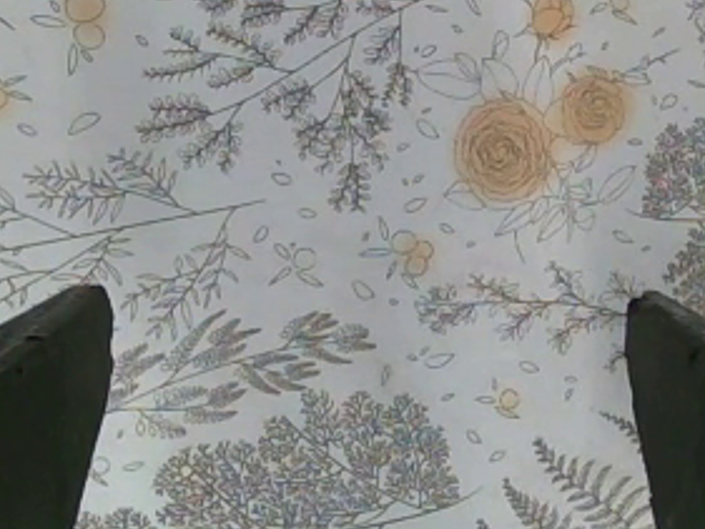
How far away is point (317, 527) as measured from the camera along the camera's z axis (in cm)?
35.4

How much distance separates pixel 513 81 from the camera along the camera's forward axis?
14.26 inches

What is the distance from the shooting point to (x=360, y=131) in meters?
0.348

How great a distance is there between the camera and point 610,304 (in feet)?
1.241

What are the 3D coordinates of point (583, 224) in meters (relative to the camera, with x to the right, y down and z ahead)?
(0.088, -0.016, 0.373)

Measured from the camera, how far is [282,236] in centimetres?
34.4

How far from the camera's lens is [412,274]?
357mm

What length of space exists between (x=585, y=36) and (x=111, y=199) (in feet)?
0.613

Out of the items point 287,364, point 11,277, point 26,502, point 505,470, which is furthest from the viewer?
point 505,470

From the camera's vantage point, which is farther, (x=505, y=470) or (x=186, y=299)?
(x=505, y=470)

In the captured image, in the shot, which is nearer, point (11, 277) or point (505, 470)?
point (11, 277)

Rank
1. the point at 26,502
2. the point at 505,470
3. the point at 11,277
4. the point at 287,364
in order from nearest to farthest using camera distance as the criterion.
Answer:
the point at 26,502
the point at 11,277
the point at 287,364
the point at 505,470

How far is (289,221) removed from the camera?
34.4 centimetres

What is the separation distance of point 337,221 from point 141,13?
0.098 metres

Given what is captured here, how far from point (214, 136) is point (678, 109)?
0.601ft

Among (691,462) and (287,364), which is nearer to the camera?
(691,462)

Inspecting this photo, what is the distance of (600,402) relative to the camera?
0.379 m

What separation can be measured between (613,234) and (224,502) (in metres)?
0.175

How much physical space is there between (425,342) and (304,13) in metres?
0.126

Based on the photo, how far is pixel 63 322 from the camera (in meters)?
0.129

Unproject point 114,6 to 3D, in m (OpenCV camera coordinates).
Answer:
(-0.080, -0.087, 0.324)

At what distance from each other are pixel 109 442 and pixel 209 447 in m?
0.034

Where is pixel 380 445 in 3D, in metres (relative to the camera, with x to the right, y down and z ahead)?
(0.010, 0.064, 0.358)
